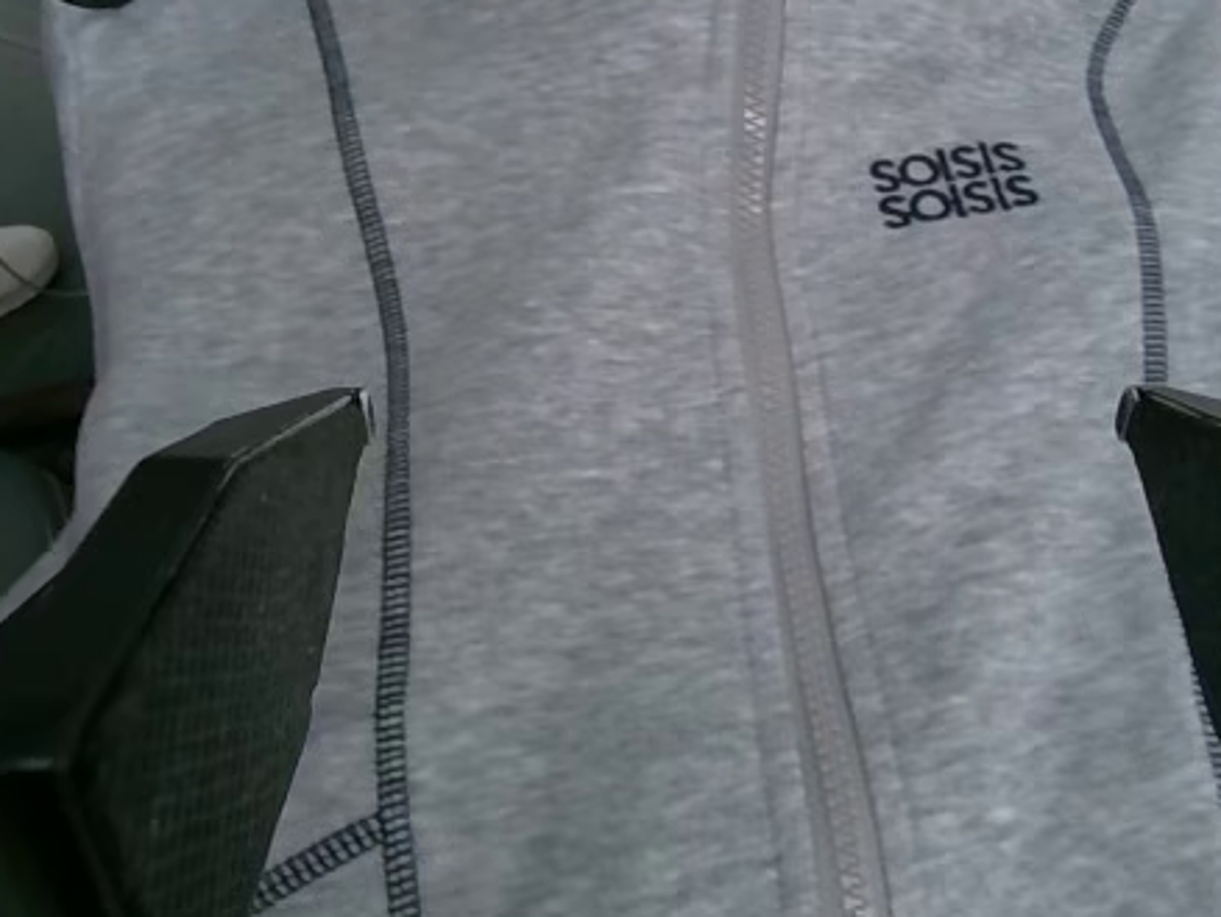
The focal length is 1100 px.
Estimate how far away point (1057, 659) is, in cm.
22.2
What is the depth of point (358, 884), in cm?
19.1
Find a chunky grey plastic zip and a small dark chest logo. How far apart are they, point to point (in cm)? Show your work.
Chunky grey plastic zip: at (848, 845), depth ≈ 19.7 cm
Small dark chest logo: at (971, 176), depth ≈ 28.9 cm
Difference in the image plane ≈ 14.2 cm
Depth difference = 28.9 - 19.7 = 9.2 cm
Total distance = √(difference in the image plane² + depth difference²) = √(14.2² + 9.2²) = 16.9 cm
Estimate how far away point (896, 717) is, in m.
0.212
